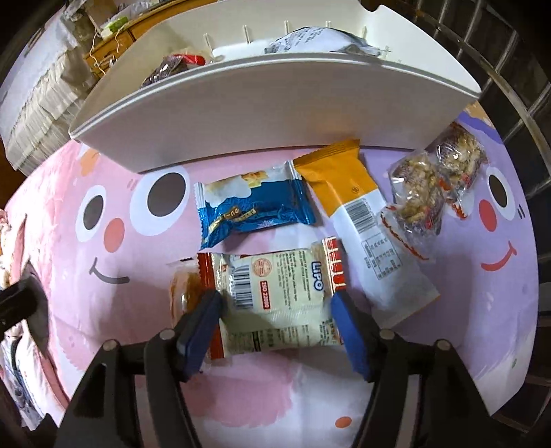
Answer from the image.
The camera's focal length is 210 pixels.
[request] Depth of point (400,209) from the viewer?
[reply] ~11.4 cm
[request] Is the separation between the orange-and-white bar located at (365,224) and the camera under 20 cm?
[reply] yes
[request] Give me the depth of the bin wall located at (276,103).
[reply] ~10.6 cm
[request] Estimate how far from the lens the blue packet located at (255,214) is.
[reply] ~12.6 cm
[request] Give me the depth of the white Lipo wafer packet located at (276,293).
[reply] ~11.9 cm
